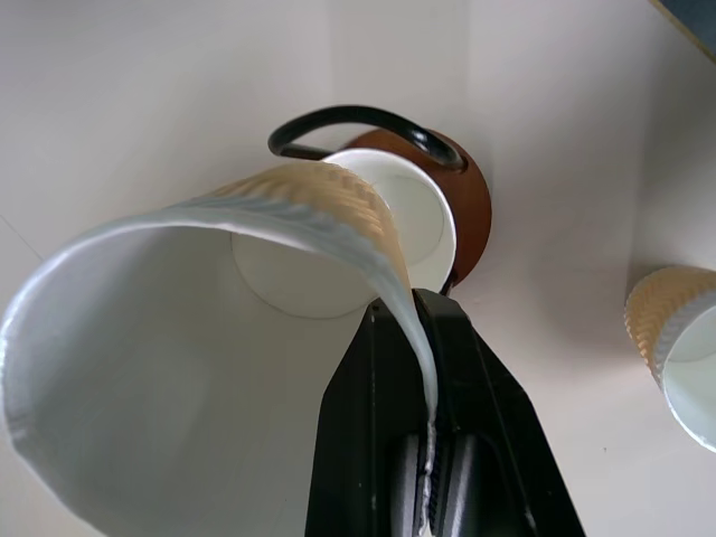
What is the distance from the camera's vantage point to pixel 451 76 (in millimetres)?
249

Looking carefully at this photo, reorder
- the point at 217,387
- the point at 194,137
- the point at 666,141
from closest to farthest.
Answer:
the point at 217,387
the point at 666,141
the point at 194,137

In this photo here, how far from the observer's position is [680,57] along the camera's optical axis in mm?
224

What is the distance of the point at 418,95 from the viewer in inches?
10.01

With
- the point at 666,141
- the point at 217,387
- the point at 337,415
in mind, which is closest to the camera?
the point at 337,415

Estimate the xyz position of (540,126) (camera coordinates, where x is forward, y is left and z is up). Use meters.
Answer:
(0.246, -0.102, 0.081)

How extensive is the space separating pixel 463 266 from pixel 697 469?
0.196 meters

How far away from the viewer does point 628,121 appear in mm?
236

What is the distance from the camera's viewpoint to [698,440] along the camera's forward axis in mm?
186

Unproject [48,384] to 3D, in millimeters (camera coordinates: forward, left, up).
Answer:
(76, 55, -20)

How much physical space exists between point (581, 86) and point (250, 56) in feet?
0.633

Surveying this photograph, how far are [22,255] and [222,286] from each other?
30.9cm

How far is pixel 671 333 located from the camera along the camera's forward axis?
195 millimetres

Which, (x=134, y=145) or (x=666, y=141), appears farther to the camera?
(x=134, y=145)

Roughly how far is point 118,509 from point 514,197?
0.239 m

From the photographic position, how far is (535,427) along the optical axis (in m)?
0.061

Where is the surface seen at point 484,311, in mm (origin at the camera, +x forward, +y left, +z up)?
(278, -79, -26)

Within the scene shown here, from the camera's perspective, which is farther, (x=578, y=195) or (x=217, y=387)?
(x=578, y=195)

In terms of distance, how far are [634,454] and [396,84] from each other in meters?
0.277

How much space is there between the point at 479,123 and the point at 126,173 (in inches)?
9.49

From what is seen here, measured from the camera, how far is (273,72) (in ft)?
0.878

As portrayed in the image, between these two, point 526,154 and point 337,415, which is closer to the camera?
point 337,415

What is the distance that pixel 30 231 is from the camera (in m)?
0.343
